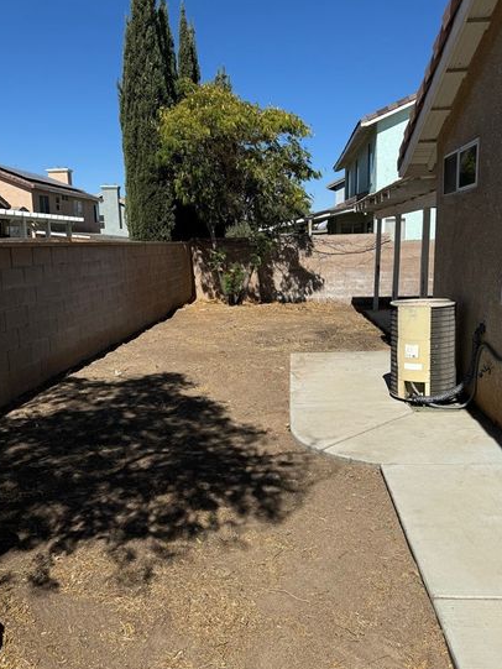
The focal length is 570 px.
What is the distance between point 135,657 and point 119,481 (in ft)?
6.52

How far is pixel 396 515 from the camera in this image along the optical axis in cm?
385

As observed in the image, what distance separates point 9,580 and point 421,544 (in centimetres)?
238

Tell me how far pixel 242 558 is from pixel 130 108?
16549 mm

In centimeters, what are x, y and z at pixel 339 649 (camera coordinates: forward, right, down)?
(261, 40, 144)

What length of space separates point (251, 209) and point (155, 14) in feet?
21.8

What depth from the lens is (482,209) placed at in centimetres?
562

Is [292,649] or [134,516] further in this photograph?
[134,516]

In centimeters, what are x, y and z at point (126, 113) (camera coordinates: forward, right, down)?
(1741, -383, -682)

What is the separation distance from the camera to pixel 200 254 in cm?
1836

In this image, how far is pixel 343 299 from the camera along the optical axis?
58.3ft

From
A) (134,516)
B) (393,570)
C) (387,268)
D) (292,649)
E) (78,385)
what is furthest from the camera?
(387,268)

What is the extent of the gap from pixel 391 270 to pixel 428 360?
1146 centimetres

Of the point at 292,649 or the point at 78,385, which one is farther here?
the point at 78,385

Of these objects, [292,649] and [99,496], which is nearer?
[292,649]

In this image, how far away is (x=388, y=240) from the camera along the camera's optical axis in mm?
17319

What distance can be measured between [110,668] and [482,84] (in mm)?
5735

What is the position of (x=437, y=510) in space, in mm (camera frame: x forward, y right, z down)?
(3805, 1240, 1170)

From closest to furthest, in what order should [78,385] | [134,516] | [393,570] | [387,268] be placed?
[393,570]
[134,516]
[78,385]
[387,268]

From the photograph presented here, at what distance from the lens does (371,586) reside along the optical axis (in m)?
3.09

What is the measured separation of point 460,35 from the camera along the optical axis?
5342 millimetres

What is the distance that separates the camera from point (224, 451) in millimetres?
5125

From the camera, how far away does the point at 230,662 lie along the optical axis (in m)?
2.54
